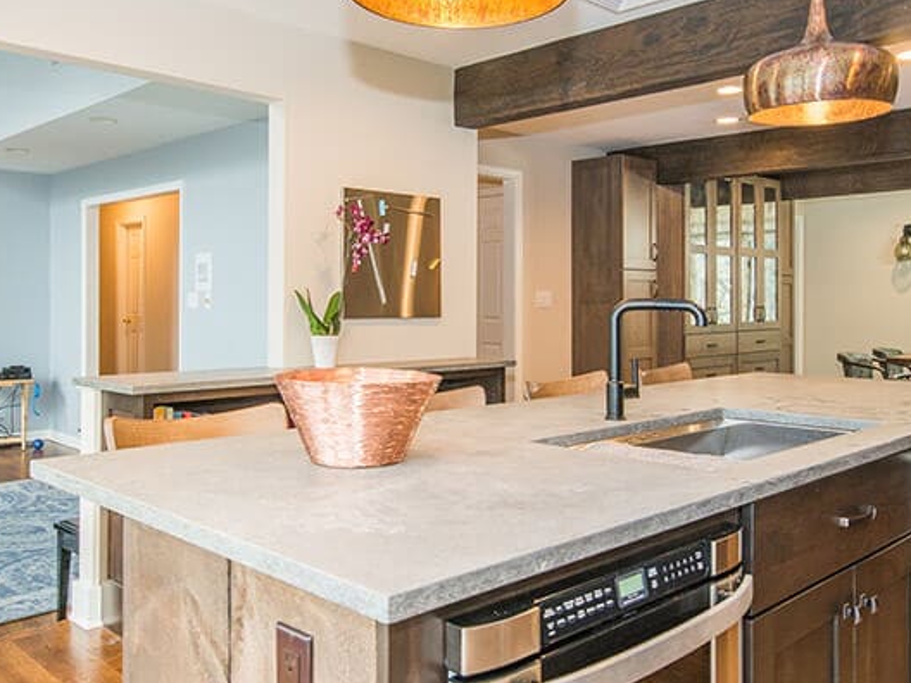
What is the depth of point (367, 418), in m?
1.575
